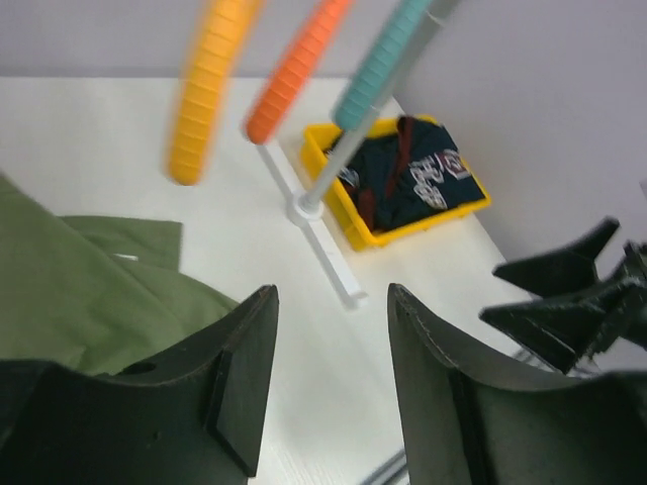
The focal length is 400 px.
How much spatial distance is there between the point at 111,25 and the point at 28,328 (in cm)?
45.0

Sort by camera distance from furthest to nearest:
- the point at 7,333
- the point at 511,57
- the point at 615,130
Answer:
the point at 511,57 → the point at 615,130 → the point at 7,333

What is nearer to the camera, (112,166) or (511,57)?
(112,166)

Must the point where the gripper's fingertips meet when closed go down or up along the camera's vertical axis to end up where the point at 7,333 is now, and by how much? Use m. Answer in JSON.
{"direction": "down", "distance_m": 0.064}

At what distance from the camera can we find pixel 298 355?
543 mm

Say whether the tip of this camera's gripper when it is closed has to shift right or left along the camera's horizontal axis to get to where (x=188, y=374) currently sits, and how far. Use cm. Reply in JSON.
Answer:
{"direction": "left", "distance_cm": 2.5}

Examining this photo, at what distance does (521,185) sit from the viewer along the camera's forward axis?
834 mm

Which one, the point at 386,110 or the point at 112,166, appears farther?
the point at 386,110

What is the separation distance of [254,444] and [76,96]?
65.6 cm

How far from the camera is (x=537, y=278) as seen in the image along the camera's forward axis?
1.342 feet

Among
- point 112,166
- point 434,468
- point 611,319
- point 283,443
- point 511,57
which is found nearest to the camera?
point 434,468

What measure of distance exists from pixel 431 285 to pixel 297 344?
293 mm

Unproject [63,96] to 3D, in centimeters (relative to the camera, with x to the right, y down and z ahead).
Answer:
(-39.1, -21.6, 57.5)

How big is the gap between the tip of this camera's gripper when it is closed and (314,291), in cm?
46.0

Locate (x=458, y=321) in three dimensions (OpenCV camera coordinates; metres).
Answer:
(0.233, 0.141, 0.707)

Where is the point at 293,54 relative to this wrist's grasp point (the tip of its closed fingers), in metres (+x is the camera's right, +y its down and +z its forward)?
(-0.016, -0.103, 0.025)

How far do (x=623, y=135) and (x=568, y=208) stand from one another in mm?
156

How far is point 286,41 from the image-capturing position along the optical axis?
76.4 centimetres

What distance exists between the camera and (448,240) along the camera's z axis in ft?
2.629

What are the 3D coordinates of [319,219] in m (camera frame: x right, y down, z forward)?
(-0.014, -0.039, 0.654)

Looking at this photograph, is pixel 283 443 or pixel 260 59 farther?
pixel 260 59

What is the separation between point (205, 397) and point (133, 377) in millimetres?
12

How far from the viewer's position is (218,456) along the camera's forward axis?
77mm

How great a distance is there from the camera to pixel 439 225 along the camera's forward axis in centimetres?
81.3

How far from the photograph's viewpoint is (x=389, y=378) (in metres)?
0.589

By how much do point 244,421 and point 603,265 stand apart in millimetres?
845

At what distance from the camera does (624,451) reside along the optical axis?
3.3cm
